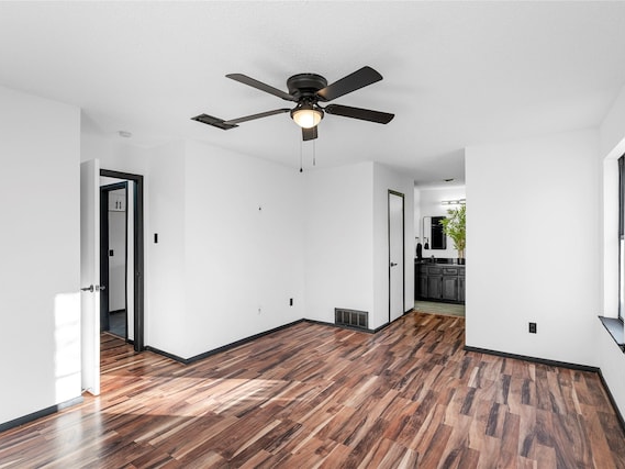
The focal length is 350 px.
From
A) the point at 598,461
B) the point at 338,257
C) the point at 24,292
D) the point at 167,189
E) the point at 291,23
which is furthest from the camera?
the point at 338,257

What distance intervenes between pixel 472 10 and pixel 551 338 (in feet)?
11.7

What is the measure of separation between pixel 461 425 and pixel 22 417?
3.29m

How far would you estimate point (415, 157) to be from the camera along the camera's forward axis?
4.81 metres

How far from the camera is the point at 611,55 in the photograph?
215 cm

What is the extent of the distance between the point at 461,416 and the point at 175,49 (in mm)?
3263

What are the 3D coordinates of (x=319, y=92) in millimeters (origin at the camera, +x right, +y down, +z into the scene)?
(41, -895, 2200)

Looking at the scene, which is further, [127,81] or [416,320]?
[416,320]

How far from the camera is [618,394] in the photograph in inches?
107

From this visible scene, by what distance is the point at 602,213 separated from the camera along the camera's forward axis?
3.36 meters

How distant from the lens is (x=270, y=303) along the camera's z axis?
5085 mm

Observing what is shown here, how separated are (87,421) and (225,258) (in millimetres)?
2163

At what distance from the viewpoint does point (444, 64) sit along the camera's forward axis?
2.25m

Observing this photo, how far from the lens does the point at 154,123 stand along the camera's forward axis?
11.1ft

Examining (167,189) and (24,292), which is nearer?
(24,292)

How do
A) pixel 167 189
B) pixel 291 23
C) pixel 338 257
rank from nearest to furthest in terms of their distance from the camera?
pixel 291 23 < pixel 167 189 < pixel 338 257

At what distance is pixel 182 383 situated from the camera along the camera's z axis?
11.0 ft

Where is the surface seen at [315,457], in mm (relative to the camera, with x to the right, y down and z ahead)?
(20, 1425, 2225)

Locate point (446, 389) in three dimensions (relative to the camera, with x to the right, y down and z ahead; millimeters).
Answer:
(1229, 1421, 3206)

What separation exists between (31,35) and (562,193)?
184 inches

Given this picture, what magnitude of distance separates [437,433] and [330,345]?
2.12 metres

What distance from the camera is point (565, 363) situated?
12.3 ft

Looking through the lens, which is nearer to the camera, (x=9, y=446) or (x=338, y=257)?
(x=9, y=446)
